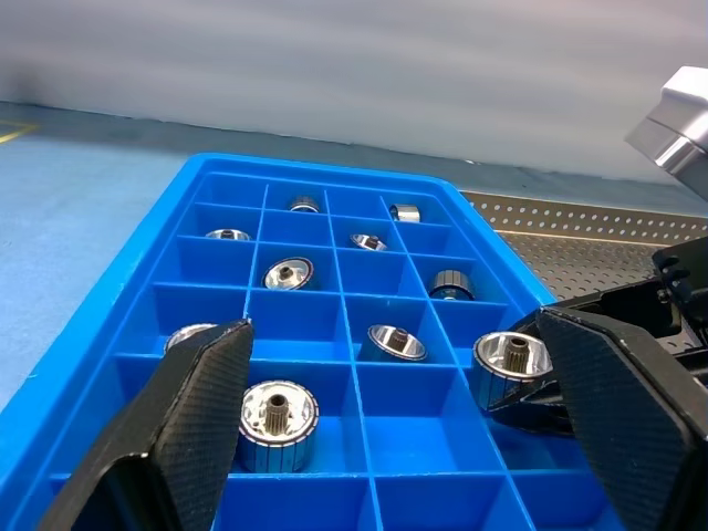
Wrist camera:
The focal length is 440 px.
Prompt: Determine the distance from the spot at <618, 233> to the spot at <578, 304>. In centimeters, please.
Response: 38.2

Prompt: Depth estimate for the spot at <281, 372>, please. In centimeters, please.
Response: 20.1

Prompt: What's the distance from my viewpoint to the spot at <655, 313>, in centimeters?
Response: 18.9

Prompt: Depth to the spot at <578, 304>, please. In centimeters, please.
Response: 20.7

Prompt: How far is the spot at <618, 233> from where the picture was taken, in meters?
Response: 0.520

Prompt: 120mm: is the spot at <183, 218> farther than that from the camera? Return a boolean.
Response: True

